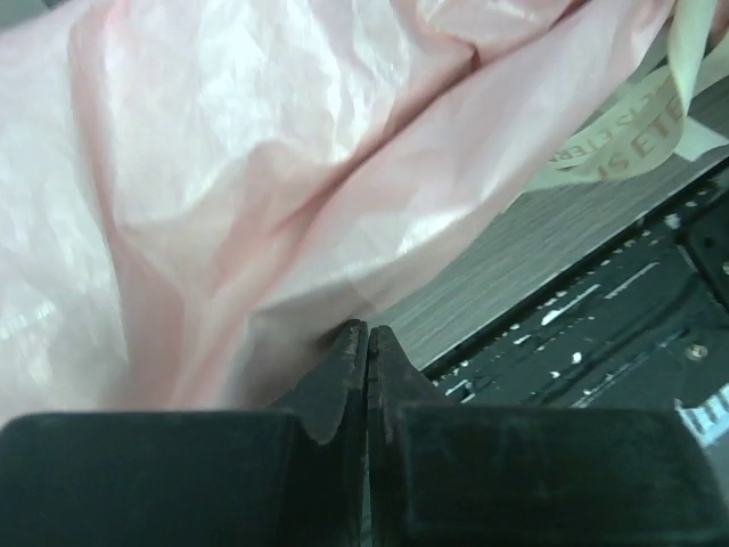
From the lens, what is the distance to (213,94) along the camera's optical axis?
0.155 metres

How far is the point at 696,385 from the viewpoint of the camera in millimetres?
285

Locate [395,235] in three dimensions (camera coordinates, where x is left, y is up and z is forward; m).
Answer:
(-0.008, 0.010, 0.131)

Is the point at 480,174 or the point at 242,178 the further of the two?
the point at 242,178

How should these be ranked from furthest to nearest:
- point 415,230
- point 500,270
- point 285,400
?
1. point 500,270
2. point 415,230
3. point 285,400

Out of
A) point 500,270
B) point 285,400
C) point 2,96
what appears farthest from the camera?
point 500,270

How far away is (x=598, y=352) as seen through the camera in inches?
11.12

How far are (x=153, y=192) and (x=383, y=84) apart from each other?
0.264 feet

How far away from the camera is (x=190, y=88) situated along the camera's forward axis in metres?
0.156

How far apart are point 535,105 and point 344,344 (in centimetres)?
8.4

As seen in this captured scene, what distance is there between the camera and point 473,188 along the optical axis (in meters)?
0.131

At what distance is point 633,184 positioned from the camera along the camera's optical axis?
28.9 centimetres

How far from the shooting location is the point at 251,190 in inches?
6.10

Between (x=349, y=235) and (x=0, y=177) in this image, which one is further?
(x=0, y=177)

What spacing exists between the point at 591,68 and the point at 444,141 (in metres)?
0.047

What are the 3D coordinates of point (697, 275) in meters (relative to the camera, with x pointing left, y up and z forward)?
(-0.201, -0.001, 0.290)

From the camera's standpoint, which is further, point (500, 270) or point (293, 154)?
point (500, 270)

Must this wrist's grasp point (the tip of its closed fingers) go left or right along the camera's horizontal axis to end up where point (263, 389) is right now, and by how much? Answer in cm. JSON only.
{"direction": "left", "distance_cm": 2.9}

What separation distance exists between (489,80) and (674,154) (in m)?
0.215

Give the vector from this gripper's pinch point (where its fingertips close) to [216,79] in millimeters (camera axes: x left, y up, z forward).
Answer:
(46, 80, 5)

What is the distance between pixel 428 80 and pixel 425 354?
166mm

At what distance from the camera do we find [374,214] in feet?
0.433

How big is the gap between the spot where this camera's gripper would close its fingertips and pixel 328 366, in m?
0.043

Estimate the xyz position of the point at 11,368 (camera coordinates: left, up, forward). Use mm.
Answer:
(140, -38, 196)

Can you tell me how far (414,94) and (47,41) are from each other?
143mm

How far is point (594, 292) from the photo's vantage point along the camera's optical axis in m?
0.285

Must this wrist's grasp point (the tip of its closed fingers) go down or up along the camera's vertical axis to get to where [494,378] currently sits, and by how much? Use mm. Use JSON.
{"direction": "down", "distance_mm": 41}
